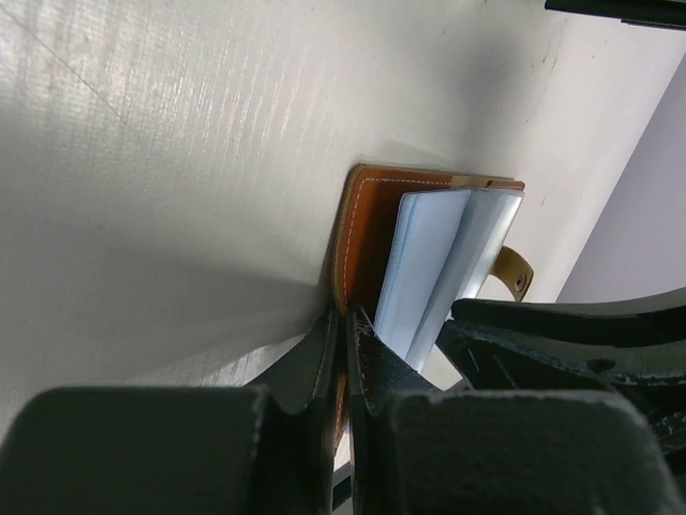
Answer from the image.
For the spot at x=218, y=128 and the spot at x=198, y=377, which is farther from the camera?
The spot at x=198, y=377
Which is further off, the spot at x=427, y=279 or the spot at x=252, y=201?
The spot at x=427, y=279
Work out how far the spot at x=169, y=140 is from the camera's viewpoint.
8.0 cm
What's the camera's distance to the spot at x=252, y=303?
12.0 cm
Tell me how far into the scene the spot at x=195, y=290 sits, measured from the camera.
10.1 cm
